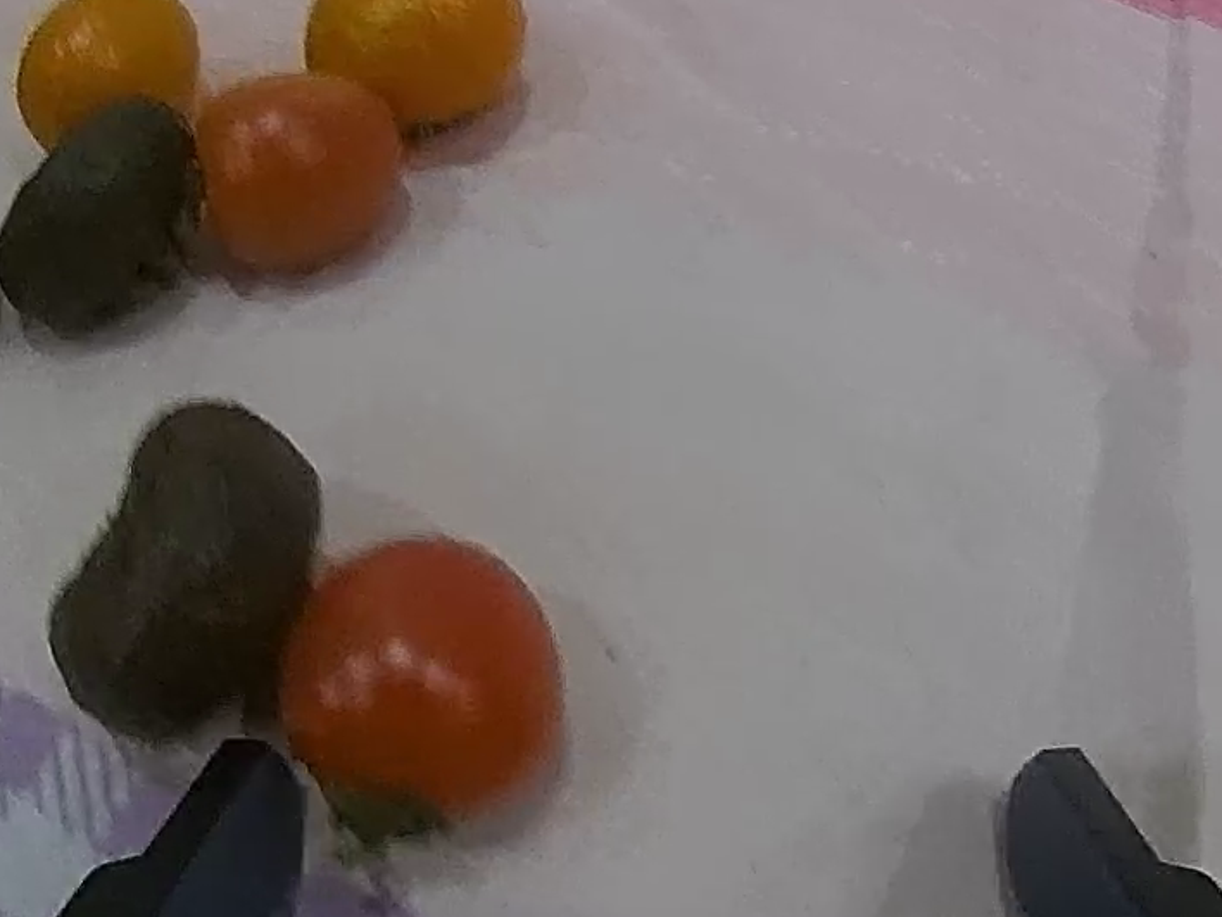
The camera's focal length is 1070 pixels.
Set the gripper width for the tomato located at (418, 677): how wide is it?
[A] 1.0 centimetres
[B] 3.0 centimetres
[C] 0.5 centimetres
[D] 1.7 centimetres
B
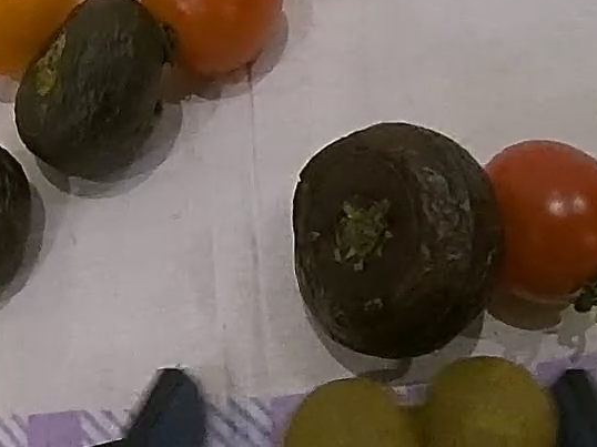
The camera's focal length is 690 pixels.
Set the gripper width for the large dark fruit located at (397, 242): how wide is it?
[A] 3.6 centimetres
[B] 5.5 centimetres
A
